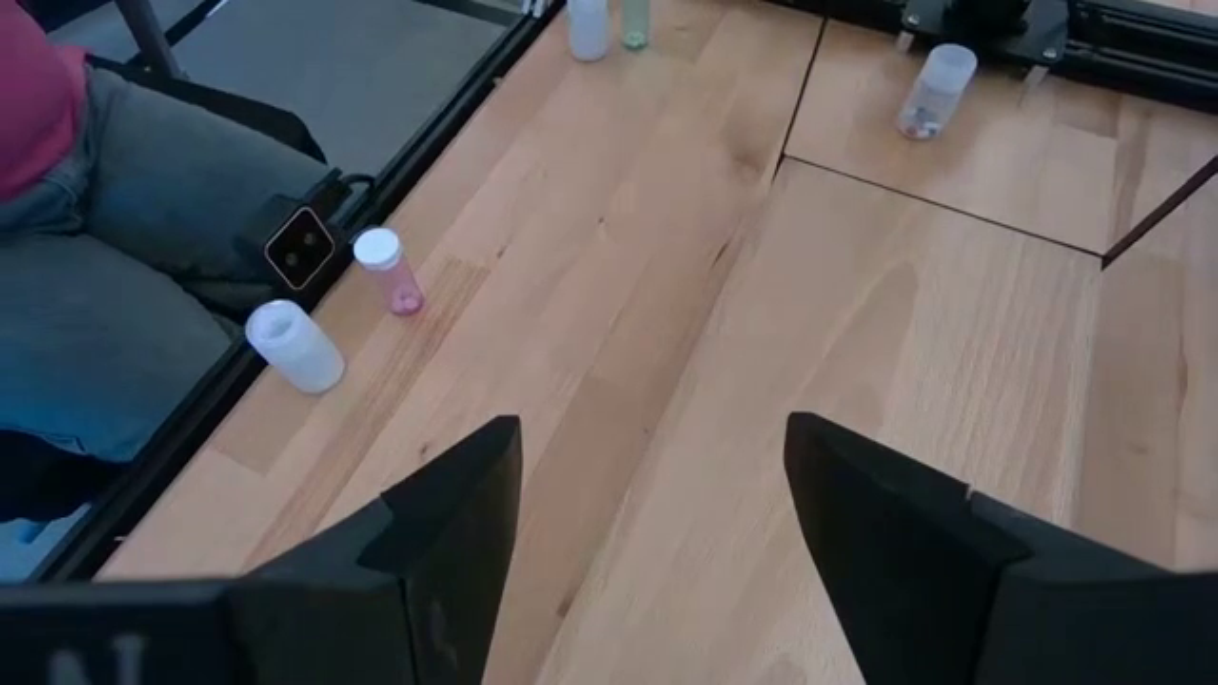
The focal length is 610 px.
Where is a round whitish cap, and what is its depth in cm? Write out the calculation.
Location: (948, 67)
Opposite edges: (939, 91), (959, 46)
Apparent size = √((959 − 939)² + (91 − 46)²) = 49 px
Actual size ≈ 3.6 cm
Distance = focal length × actual size / apparent size = 610 × 3.6 / 49 = 44.8 cm
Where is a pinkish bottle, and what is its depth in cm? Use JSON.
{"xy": [377, 246], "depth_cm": 35.8}
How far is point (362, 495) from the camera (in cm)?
34.8
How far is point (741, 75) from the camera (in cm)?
51.8
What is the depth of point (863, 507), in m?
0.085
